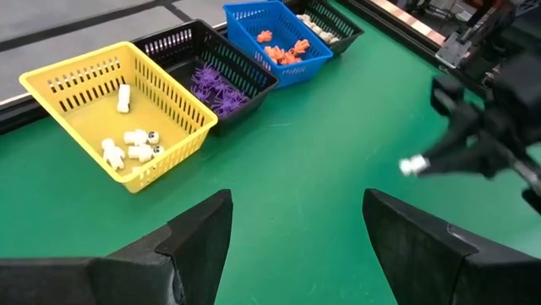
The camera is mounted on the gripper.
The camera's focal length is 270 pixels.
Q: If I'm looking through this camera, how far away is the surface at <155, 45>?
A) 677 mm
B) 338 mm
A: B
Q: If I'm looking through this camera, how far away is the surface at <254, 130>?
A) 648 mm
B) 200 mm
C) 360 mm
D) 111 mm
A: C
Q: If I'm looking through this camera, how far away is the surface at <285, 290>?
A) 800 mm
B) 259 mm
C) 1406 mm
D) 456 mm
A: B
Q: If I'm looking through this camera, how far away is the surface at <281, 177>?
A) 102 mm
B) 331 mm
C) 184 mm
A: B
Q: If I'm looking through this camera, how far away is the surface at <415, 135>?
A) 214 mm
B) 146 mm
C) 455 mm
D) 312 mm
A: C
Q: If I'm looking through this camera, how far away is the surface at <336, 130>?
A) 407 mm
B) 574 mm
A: A
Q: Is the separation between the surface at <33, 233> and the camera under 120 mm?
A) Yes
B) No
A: B
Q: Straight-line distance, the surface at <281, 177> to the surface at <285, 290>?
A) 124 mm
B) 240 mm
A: A
